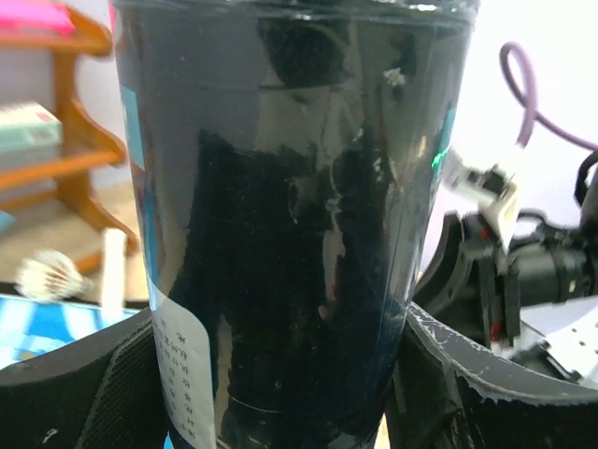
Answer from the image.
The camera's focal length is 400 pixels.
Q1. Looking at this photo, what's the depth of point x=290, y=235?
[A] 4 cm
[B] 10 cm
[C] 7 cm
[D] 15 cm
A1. C

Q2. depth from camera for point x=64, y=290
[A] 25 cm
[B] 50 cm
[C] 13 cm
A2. B

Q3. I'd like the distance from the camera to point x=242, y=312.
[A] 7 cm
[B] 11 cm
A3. A

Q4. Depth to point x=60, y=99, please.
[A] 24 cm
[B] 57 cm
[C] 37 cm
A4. B

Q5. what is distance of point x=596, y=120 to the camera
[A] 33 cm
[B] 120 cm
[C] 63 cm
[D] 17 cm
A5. C

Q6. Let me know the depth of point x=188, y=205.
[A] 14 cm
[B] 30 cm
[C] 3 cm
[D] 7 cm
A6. D

